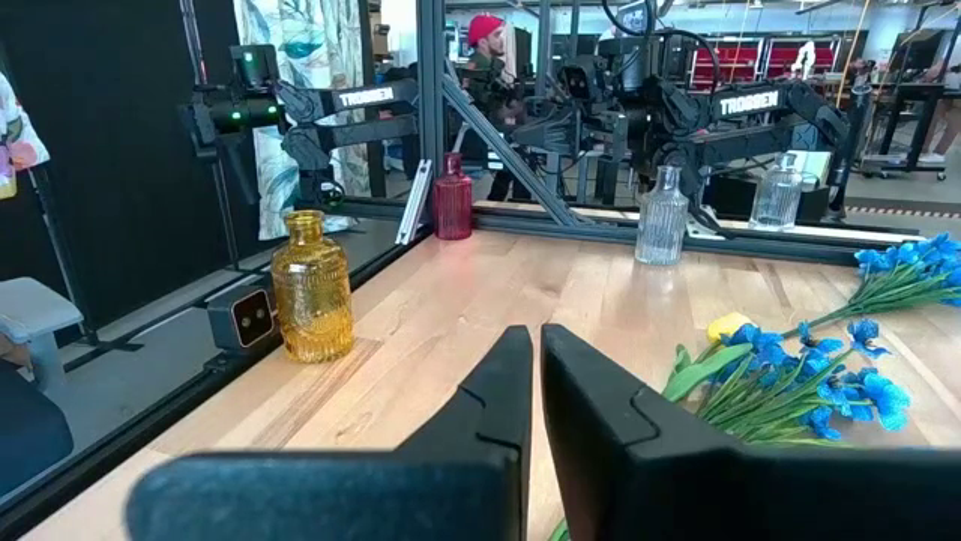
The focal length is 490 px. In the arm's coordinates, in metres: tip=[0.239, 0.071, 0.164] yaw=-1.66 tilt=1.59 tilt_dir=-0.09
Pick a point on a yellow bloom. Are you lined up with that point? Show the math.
Yellow bloom: at (726, 325)
Where the gripper would land, going straight down: below the image
Gap right in the image ≈ 0.221 m
Gap up in the image ≈ 0.306 m
Image right, in the arm's axes = (cos(yaw), sin(yaw)) = (cos(-1.66), sin(-1.66)) = (-0.089, -0.996)
Image up, in the arm's axes = (-sin(yaw), cos(yaw)) = (0.996, -0.089)
Move = gap right × image right + gap up × image up = 0.221 × (-0.089, -0.996) + 0.306 × (0.996, -0.089) = (0.285, -0.247) m
Target = tip + move = (0.239, 0.071) + (0.285, -0.247) = (0.524, -0.176) m
Distance to move = √(0.285² + (-0.247)²) = 0.377 m
Lined up (within 0.02 m)? 0.377 ≥ 0.02, so no
